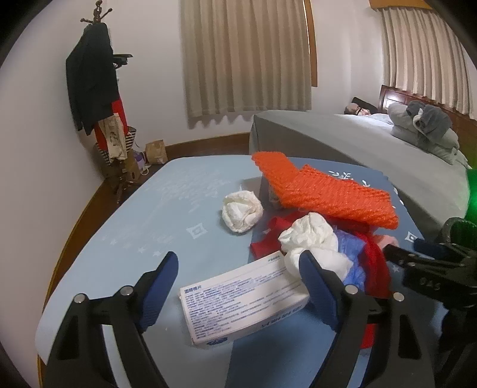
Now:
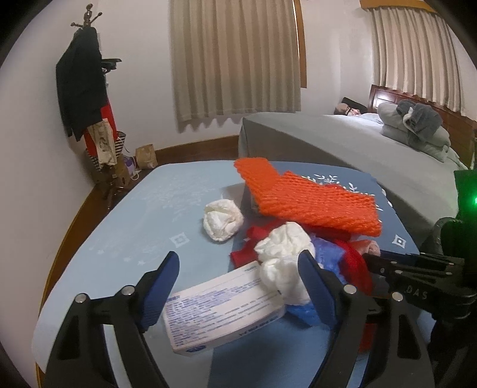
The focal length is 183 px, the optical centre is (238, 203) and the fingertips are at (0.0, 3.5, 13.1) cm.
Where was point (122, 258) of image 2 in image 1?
[136, 249]
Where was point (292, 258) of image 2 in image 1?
[317, 247]
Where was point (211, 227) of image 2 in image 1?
[231, 218]
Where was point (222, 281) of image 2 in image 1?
[246, 270]
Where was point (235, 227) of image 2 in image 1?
[255, 218]
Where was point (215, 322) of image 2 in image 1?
[239, 312]
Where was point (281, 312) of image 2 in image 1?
[305, 302]
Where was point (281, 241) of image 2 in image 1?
[304, 231]
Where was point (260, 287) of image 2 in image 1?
[284, 277]
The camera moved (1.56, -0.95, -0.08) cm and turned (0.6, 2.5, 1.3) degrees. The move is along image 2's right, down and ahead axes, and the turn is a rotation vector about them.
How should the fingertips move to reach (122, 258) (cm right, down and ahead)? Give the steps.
Match in image 1: (136, 249)
Lens distortion: too large to triangulate
Estimated depth: about 21.5 cm
Right of the camera: about -16.6 cm
Down from the camera: about 8.0 cm
Offset = (right, down, depth) - fingertips = (-16.6, 8.0, 21.5) - (0.0, 3.5, 13.1) = (-16.6, 4.5, 8.4) cm
Between the fingers? no
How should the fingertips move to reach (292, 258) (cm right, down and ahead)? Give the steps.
Match in image 1: (317, 247)
Lens distortion: too large to triangulate
Estimated depth: about 13.1 cm
Right of the camera: about 4.1 cm
Down from the camera: about 4.2 cm
Offset = (right, down, depth) - fingertips = (4.1, 4.2, 13.1) - (0.0, 3.5, 13.1) = (4.1, 0.7, 0.0) cm
Between the fingers? maybe
